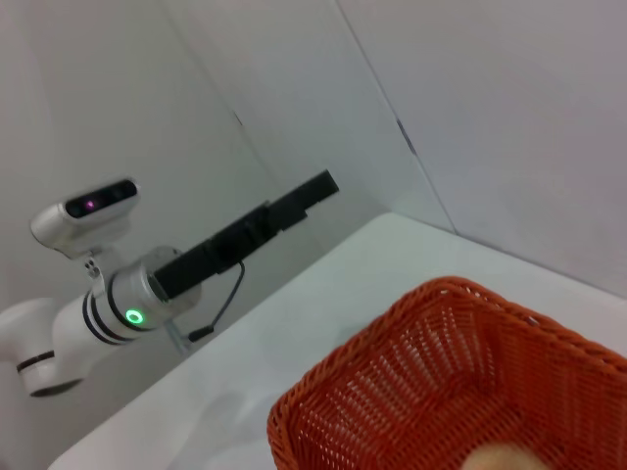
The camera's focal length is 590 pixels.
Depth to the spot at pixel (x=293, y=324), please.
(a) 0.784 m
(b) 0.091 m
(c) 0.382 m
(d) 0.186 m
(a)
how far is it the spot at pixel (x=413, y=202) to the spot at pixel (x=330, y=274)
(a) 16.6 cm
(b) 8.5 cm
(a)
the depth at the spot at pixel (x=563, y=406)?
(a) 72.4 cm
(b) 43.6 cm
(b)
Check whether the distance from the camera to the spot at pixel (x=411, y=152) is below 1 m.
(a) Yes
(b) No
(a)
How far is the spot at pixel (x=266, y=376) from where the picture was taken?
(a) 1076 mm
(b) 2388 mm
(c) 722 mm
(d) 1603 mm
(c)
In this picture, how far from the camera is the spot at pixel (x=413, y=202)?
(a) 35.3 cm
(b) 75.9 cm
(b)
